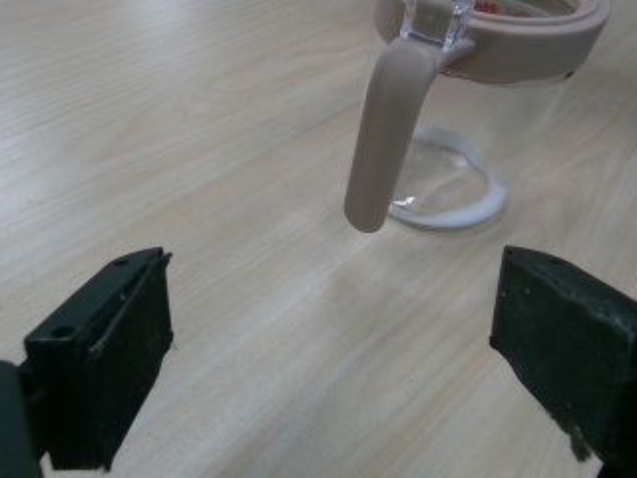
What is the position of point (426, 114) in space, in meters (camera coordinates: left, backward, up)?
(-0.041, -0.167, 0.047)

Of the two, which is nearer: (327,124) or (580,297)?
(580,297)

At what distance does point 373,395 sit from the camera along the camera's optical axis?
151 mm

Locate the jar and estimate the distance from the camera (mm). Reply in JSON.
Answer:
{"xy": [476, 102], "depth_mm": 159}

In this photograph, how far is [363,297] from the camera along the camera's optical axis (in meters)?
0.178

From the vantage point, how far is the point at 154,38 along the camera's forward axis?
1.025ft

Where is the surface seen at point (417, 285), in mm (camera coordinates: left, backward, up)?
(-41, -185, -20)

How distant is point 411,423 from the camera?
14.7 centimetres

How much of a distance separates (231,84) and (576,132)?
0.715ft

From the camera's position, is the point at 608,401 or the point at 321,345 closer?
the point at 608,401

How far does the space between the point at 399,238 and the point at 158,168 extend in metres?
0.126

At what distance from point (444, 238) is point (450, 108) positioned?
64mm

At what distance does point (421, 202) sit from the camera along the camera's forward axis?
7.76 inches

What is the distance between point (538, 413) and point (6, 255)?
21.6 cm

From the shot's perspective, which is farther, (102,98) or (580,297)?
(102,98)

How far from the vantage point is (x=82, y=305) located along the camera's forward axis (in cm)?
6.9

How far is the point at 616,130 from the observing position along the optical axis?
277 millimetres

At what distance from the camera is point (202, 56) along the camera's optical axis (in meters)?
0.300
